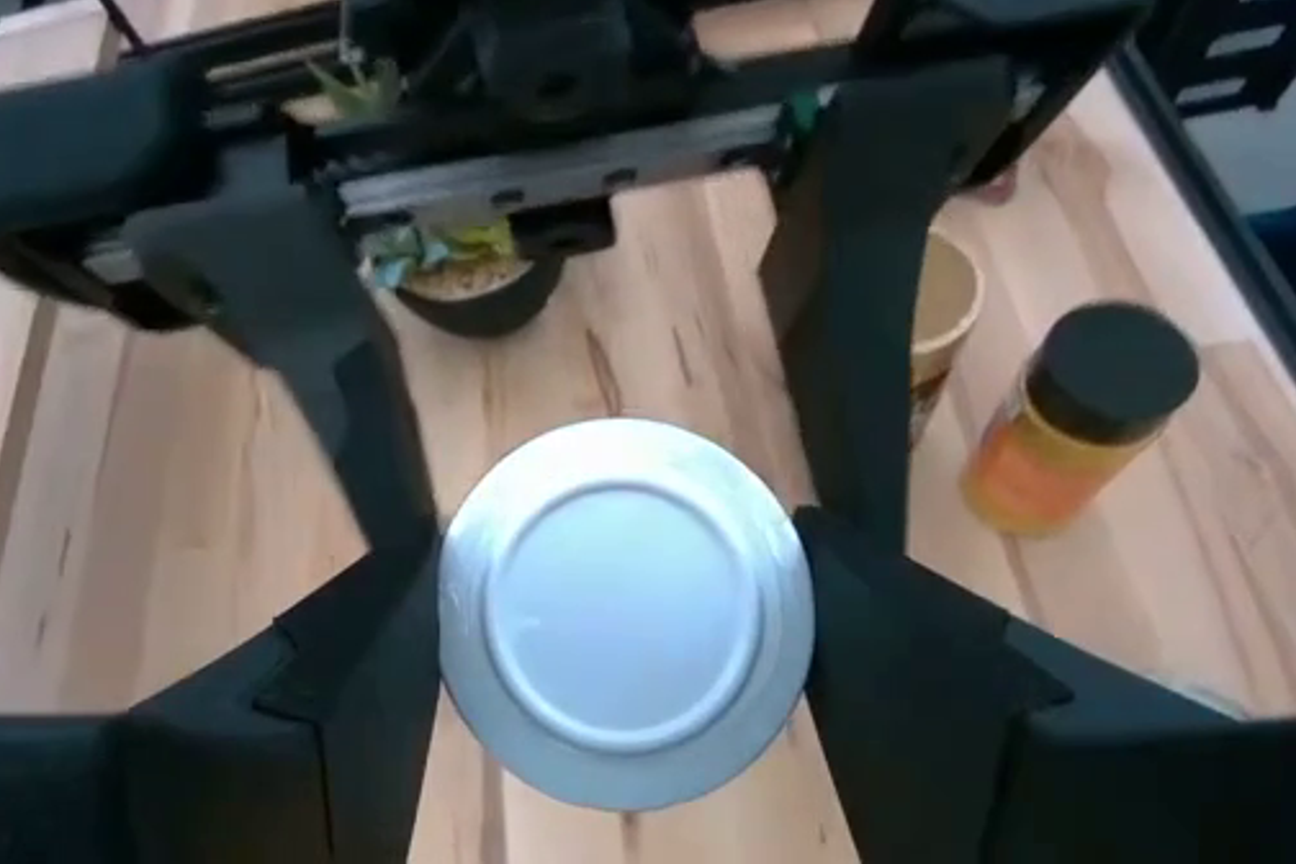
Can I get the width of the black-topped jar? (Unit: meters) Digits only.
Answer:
0.044
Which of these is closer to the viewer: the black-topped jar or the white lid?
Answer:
white lid
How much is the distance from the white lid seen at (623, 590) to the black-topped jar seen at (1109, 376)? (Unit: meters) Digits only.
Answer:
0.242
